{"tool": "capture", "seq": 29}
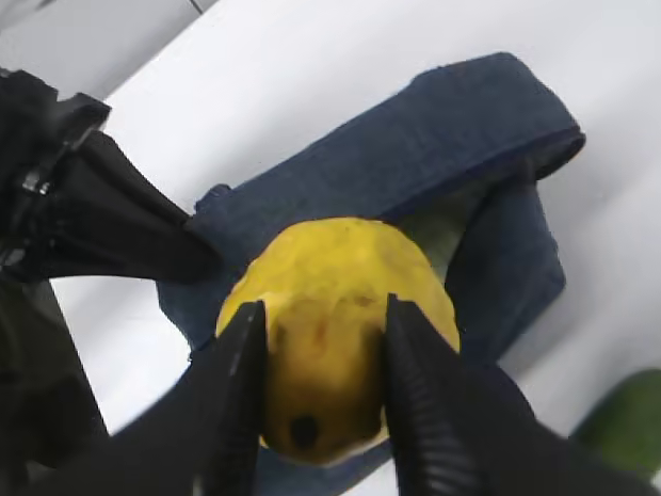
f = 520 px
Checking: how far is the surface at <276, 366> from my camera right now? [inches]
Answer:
4.2
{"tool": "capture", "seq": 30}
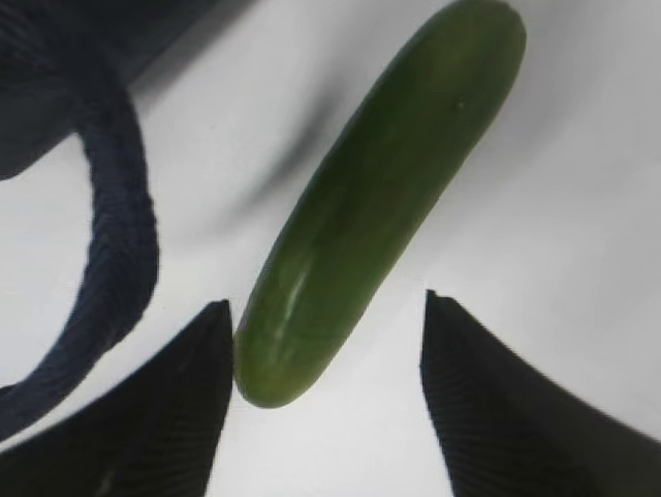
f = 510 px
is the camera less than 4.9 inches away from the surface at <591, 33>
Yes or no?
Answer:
no
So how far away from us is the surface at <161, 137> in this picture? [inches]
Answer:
8.6
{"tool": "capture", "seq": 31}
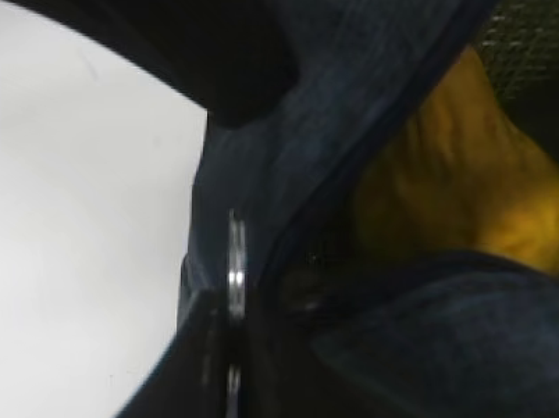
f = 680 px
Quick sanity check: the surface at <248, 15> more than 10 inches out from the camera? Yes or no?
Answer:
no
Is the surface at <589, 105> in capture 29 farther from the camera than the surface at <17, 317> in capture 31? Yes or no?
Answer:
yes
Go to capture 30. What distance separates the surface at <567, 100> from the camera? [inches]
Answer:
7.8
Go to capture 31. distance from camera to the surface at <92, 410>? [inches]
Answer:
10.8
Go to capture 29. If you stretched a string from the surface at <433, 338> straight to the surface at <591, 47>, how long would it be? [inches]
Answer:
17.1
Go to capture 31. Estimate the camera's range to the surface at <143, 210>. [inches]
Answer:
13.5
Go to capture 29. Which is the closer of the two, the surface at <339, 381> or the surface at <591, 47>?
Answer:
surface at <339, 381>
